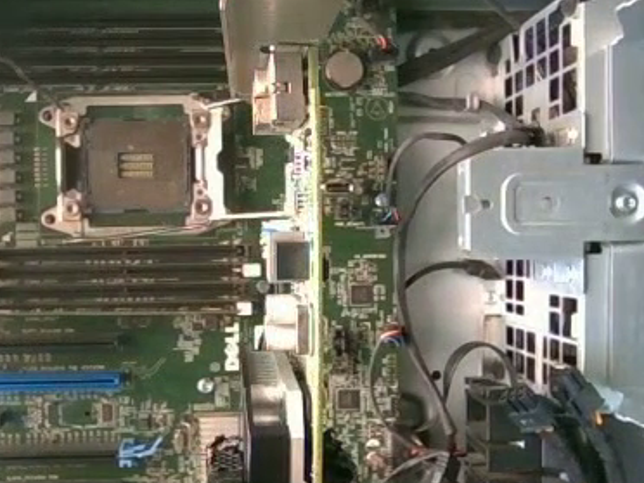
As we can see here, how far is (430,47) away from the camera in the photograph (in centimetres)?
40.2

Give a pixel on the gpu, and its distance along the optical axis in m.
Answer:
[276, 433], 0.128 m

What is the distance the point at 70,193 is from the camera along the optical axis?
0.35 m

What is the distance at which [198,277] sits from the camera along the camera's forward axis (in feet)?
1.20

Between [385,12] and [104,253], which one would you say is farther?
[385,12]

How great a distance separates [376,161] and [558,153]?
0.10 m

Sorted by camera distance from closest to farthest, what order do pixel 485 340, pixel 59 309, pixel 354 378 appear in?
pixel 59 309 < pixel 354 378 < pixel 485 340

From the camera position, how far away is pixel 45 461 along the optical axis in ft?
1.16

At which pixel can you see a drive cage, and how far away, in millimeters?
[631, 225], 317 millimeters

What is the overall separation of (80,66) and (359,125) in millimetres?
154

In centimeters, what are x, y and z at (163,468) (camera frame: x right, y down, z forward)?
(-8.7, 12.5, 36.4)

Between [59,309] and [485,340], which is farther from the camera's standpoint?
[485,340]

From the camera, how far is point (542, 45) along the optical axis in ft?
1.16

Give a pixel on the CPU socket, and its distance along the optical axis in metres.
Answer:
(130, 165), 0.361 metres

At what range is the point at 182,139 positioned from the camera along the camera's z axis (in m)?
0.36

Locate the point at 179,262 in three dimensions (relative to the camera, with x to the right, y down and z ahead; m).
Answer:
(-0.077, 0.011, 0.363)

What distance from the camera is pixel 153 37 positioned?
0.36 metres

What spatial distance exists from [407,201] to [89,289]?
182 millimetres

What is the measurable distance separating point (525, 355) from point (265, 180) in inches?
6.62

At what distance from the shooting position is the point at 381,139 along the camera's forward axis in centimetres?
38.3
